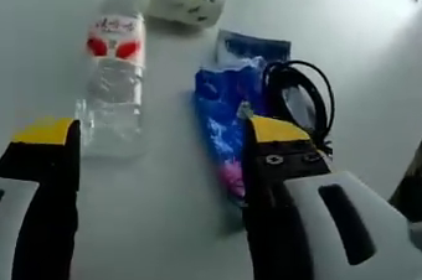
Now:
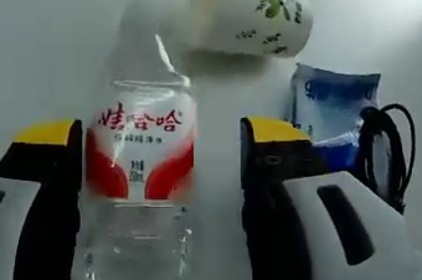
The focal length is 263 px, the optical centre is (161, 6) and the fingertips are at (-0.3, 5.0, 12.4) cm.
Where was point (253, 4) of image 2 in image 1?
out of view
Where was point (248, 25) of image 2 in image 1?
[178, 1]
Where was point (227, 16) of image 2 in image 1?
out of view
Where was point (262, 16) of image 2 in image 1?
out of view
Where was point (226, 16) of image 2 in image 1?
out of view
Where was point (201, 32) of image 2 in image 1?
[148, 5]
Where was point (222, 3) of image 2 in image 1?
out of view
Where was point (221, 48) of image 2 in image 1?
[162, 16]
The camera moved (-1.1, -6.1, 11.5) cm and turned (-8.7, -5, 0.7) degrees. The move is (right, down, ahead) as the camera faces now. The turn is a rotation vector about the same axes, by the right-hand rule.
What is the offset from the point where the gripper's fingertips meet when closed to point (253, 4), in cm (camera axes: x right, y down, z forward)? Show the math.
In image 1: out of view, so can't triangulate
Depth ≈ 15.1 cm
Right of the camera ≈ 5.5 cm
Down from the camera ≈ -0.1 cm
Offset = (right, down, depth) − fingertips = (5.5, -0.1, 15.1) − (-0.3, 5.0, 12.4) = (5.8, -5.1, 2.7) cm
Between the fingers? no
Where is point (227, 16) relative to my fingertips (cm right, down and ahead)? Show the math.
In image 1: out of view, so can't triangulate
Depth ≈ 14.9 cm
Right of the camera = (x − centre x) × depth / focal length = (227 − 161) × 14.9 / 263 = 3.7 cm
Down from the camera = (y − centre y) × depth / focal length = (16 − 6) × 14.9 / 263 = 0.6 cm
Offset = (right, down, depth) − fingertips = (3.7, 0.6, 14.9) − (-0.3, 5.0, 12.4) = (4.0, -4.4, 2.5) cm
Between the fingers? no
